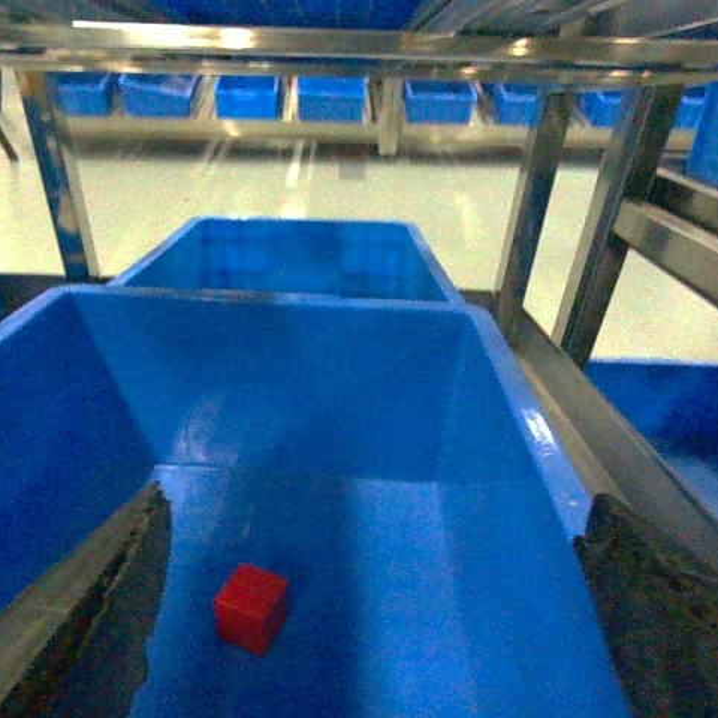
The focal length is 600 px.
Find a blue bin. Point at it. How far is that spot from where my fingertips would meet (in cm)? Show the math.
Where the fingertips would meet: pixel (375, 507), depth ≈ 10.1 cm
Blue bin: pixel (364, 261), depth ≈ 89.7 cm
Ahead = object depth − fingertip depth = 89.7 − 10.1 = 79.6 cm
Right of the fingertips ≈ 5.4 cm
Down from the fingertips ≈ -19.0 cm
Total distance = √(ahead² + right² + down²) = √(79.6² + 5.4² + (-19.0)²) = 82.0 cm
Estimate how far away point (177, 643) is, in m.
0.39
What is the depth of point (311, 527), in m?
0.49
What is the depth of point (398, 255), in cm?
88.7
